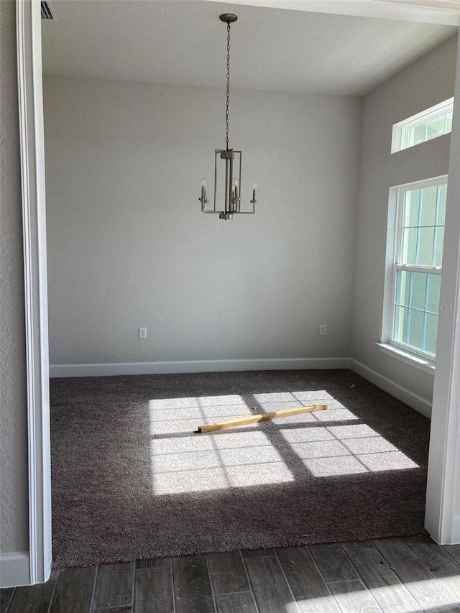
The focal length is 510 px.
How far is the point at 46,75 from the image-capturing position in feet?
15.4

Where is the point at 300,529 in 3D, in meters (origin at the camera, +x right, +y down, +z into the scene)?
(0.34, 1.09, 2.49)

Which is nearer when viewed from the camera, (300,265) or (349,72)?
(349,72)

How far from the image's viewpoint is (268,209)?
5.25m

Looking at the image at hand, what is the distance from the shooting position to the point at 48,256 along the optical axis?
16.1ft

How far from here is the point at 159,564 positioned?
2.21 metres

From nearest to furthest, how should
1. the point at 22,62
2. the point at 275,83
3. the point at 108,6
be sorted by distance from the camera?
the point at 22,62, the point at 108,6, the point at 275,83

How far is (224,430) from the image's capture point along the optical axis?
380cm

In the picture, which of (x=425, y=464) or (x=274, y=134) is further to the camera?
(x=274, y=134)

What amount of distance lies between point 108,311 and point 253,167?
205 cm

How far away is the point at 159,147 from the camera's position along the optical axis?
16.4 feet

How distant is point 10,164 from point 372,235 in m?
3.85

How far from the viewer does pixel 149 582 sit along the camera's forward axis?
6.89 ft

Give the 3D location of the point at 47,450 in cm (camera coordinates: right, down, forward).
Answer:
(-74, 58, 207)

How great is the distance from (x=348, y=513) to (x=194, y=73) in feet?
12.5

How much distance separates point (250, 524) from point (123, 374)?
2.91 metres

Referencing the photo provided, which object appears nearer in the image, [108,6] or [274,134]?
[108,6]

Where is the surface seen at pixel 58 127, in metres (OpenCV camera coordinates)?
(-1.61, -1.68, 4.81)

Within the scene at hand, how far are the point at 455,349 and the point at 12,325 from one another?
1879 millimetres

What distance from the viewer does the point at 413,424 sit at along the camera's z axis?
12.9ft

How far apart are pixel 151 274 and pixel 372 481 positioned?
2.97 meters

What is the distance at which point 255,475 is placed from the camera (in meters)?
3.06

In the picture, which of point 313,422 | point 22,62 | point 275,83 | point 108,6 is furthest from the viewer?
point 275,83
